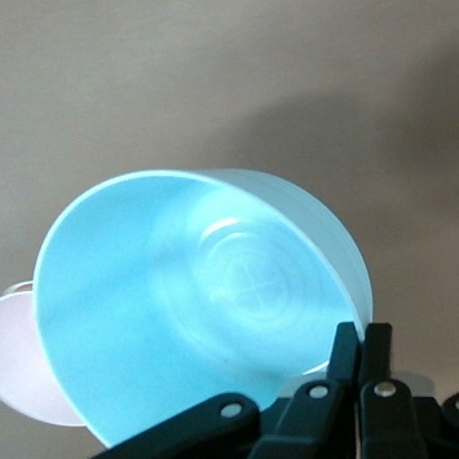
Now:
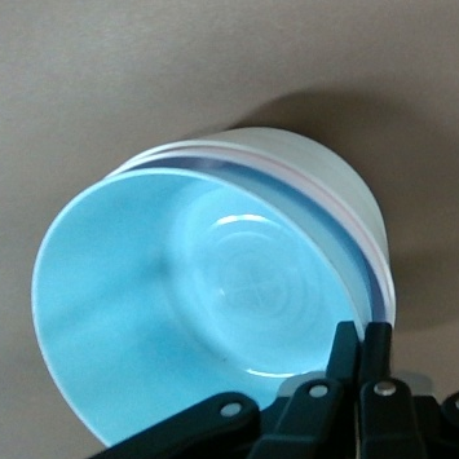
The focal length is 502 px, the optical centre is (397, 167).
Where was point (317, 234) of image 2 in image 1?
moved
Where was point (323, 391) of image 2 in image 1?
on the gripper
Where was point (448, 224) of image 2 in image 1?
hidden
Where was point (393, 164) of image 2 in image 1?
hidden
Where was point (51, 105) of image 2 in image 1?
out of view
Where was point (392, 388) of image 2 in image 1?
on the gripper
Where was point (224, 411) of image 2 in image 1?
on the gripper
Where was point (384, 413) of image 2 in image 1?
on the gripper
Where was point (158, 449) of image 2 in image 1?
on the gripper
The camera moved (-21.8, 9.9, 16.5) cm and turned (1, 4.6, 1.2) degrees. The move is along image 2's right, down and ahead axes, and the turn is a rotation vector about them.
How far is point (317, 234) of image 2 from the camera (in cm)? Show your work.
Match in image 1: it moved, so can't triangulate
Estimated depth ≈ 15.0 cm
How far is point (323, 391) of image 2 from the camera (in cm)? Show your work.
Match in image 1: it moves with the camera, so can't triangulate
Estimated depth ≈ 11.7 cm
